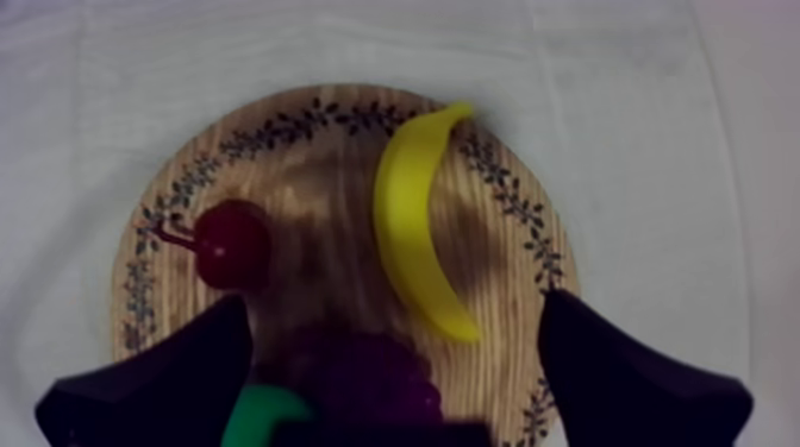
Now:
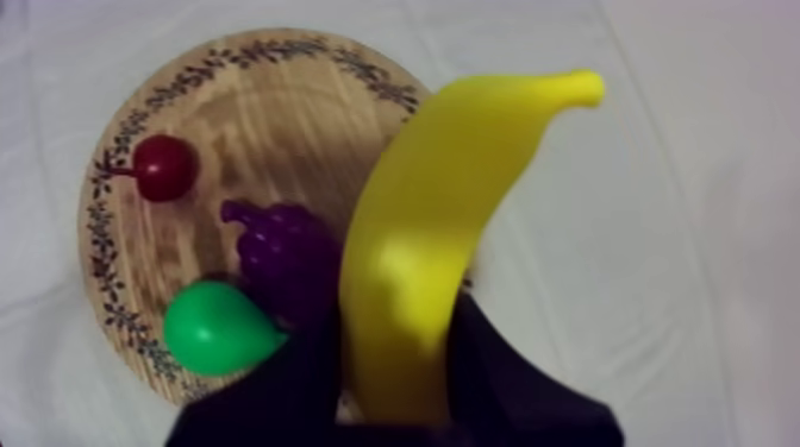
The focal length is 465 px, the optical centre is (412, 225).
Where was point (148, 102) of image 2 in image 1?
[222, 148]
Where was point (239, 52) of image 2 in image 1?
[350, 112]
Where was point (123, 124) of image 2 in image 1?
[186, 167]
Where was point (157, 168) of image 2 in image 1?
[225, 251]
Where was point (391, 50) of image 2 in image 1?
[526, 150]
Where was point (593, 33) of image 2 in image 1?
[721, 165]
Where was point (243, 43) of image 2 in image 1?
[357, 101]
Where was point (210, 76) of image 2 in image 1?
[307, 133]
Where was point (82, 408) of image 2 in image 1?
out of view
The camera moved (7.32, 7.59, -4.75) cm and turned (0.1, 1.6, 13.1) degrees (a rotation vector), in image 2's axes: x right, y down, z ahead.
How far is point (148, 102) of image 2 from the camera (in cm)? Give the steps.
In image 1: (222, 148)
Lens distortion: too large to triangulate
Depth by eye: about 30.4 cm
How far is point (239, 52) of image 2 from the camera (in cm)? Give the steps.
In image 1: (350, 112)
Lens distortion: too large to triangulate
Depth by eye: about 32.4 cm
